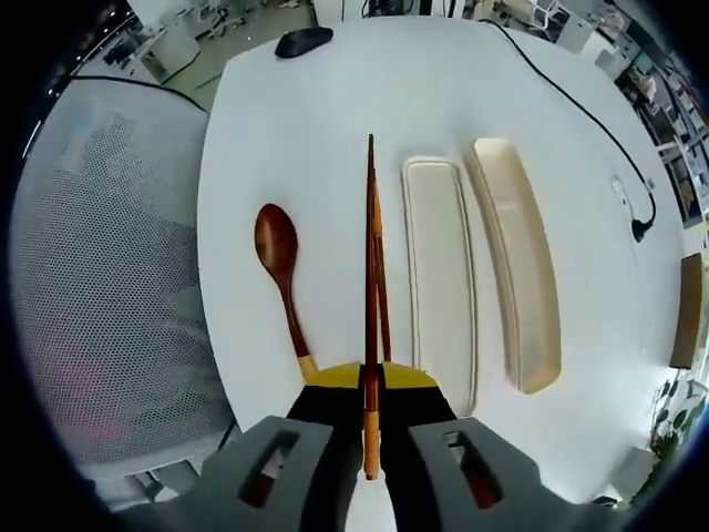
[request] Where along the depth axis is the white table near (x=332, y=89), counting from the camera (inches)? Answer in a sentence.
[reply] Along the camera's viewing axis, the white table near (x=332, y=89) is 9.2 inches out.
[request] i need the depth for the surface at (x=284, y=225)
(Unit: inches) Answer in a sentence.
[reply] The surface at (x=284, y=225) is at a depth of 7.4 inches.
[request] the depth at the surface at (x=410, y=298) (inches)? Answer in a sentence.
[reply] In camera coordinates, the surface at (x=410, y=298) has a depth of 7.3 inches.
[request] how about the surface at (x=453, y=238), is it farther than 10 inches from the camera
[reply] no
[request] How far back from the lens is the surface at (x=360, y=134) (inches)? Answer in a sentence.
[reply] In camera coordinates, the surface at (x=360, y=134) has a depth of 8.5 inches.
